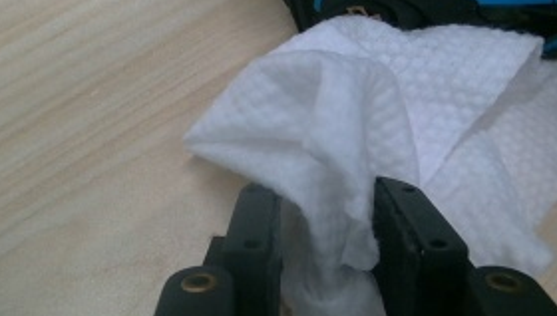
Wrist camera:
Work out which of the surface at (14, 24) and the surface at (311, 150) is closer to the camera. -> The surface at (311, 150), by the look of it.
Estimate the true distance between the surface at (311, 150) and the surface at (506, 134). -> Just about 62mm.
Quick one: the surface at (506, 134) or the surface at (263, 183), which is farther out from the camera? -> It's the surface at (506, 134).
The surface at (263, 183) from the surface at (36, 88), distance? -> Somewhere around 78mm.
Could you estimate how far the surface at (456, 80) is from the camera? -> Maybe 105mm.
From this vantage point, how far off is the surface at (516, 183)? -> About 113mm from the camera.
